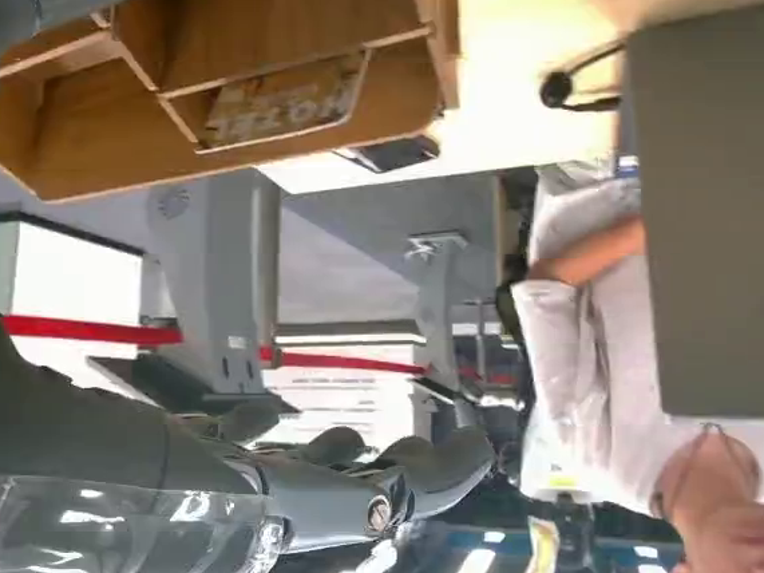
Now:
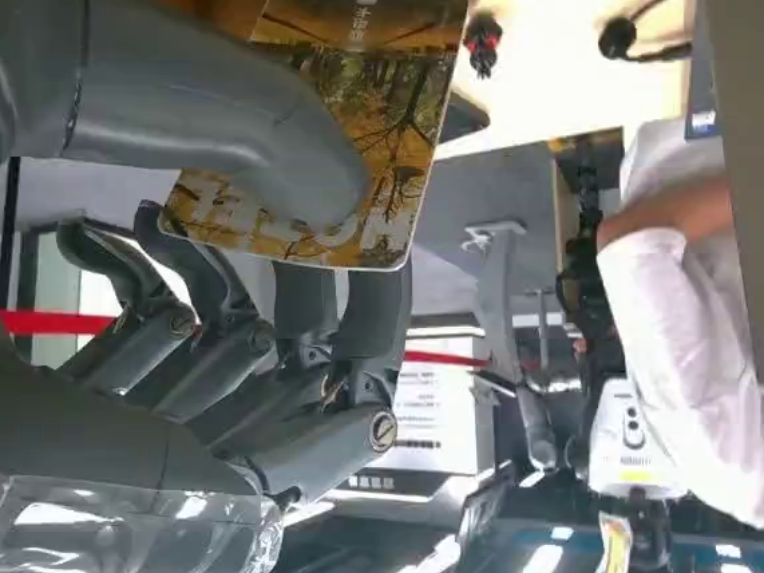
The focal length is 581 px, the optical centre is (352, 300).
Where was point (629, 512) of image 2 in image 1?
[557, 516]
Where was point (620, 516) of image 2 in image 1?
[548, 520]
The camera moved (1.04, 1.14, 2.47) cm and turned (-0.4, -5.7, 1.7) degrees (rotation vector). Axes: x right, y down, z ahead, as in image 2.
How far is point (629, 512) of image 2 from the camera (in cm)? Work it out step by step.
In image 1: (557, 516)
Lens distortion: small
Corrected for the turn = (557, 516) rotated by (0.4, 5.7, -1.7) degrees = (631, 513)
Disparity in x = 631 - 629 = 2 px, too small to triangulate
Depth ≈ 181.3 cm
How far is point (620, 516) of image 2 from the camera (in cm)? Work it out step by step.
In image 1: (548, 520)
Lens distortion: small
Corrected for the turn = (548, 520) rotated by (0.4, 5.7, -1.7) degrees = (621, 517)
Disparity in x = 621 - 620 = 1 px, too small to triangulate
Depth ≈ 178.4 cm
